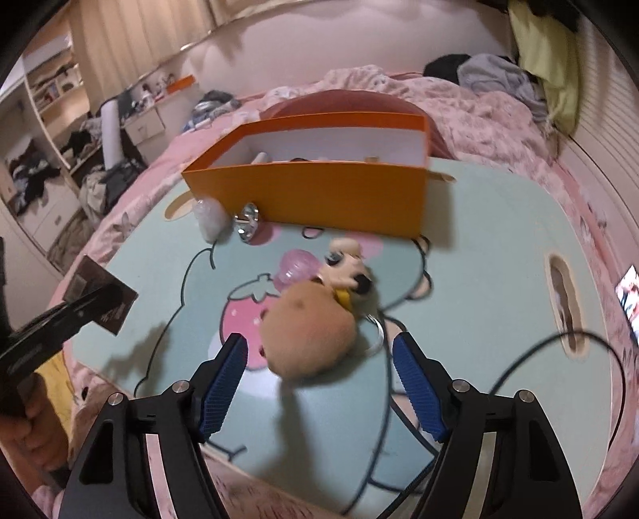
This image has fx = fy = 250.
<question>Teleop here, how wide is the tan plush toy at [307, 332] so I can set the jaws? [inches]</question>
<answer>Approximately 2.0 inches.</answer>
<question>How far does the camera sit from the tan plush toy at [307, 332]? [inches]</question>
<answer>Approximately 4.8 inches.</answer>
